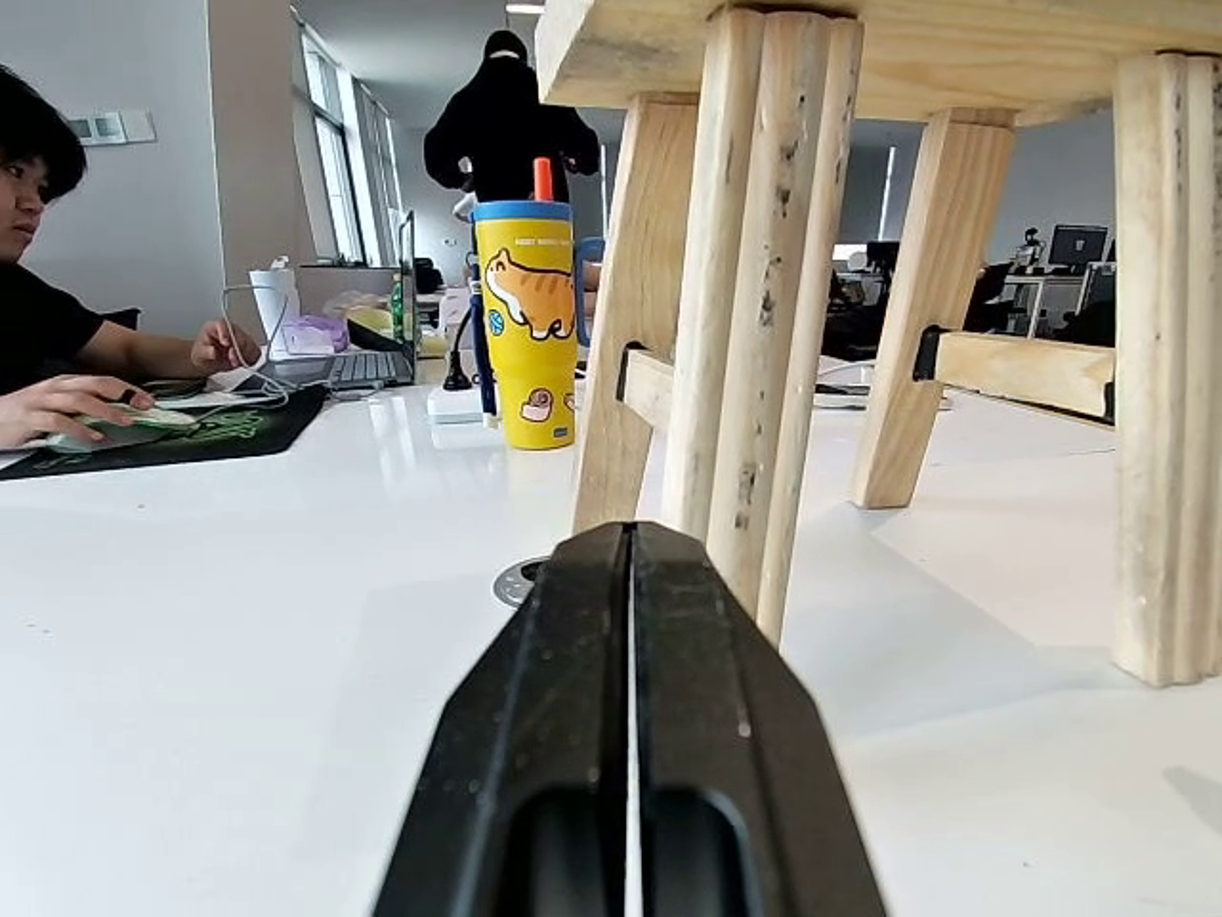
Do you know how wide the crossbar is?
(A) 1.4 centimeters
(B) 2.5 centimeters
B
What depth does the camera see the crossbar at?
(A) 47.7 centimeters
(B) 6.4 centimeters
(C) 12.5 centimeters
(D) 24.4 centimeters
D
